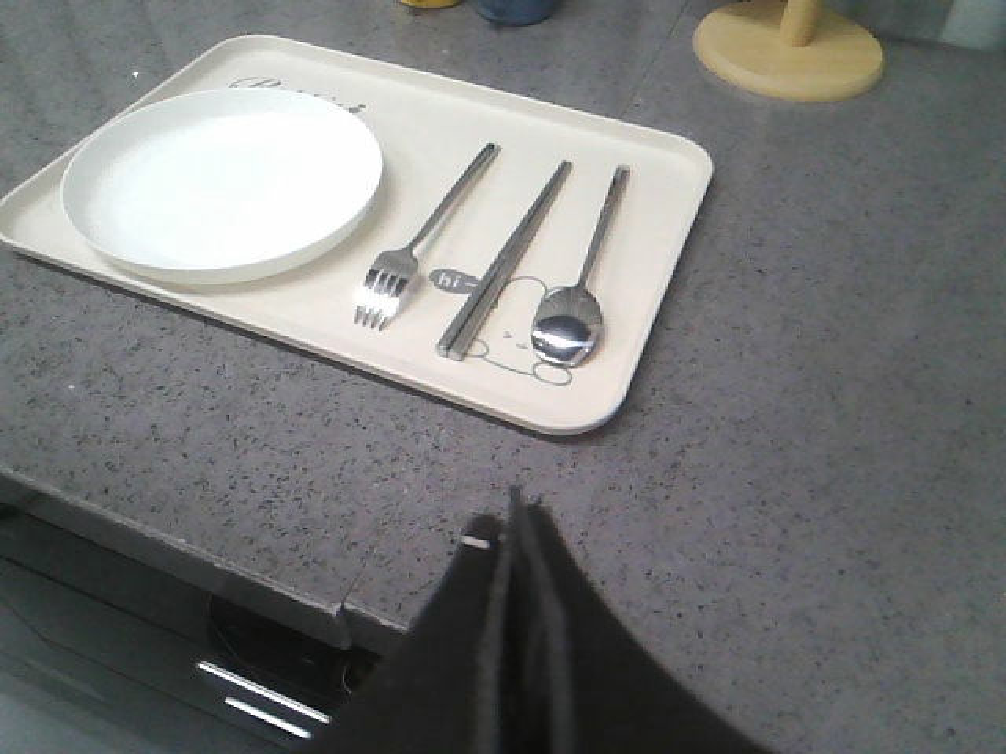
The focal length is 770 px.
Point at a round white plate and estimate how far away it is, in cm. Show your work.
Position in the image: (220, 181)
Edges: (62, 186), (378, 186)
Size in the image = 378 − 62 = 316 px
Real size ≈ 18.2 cm
Distance = focal length × real size / size in the image = 770 × 18.2 / 316 = 44.3 cm
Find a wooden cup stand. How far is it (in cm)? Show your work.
Position in the image: (788, 49)
Edges: (695, 51), (882, 51)
Size in the image = 882 − 695 = 187 px
Real size ≈ 14.5 cm
Distance = focal length × real size / size in the image = 770 × 14.5 / 187 = 59.7 cm
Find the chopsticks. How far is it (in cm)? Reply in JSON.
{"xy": [506, 261], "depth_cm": 44.9}
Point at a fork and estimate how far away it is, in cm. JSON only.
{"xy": [393, 270], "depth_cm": 42.1}
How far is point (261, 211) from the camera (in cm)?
46.7
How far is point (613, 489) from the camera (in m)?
0.353
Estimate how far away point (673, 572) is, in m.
0.327
